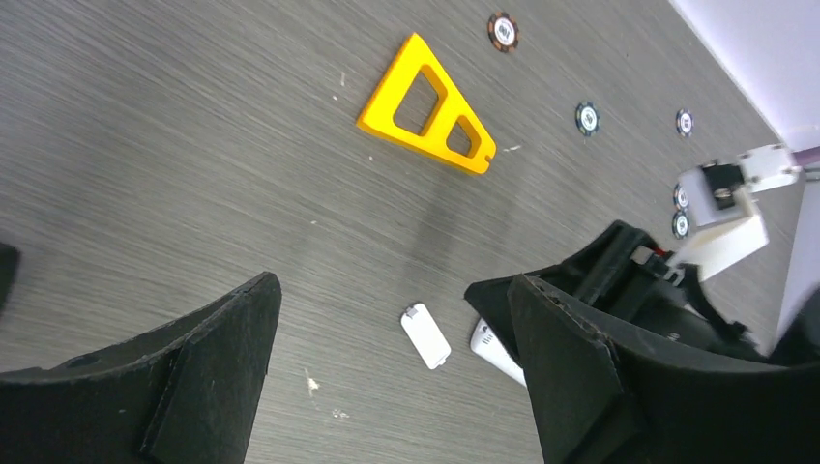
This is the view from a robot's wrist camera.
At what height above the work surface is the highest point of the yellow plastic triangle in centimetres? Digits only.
1.7
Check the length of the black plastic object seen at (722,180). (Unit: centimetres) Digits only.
2.2
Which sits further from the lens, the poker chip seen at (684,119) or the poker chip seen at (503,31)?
poker chip seen at (684,119)
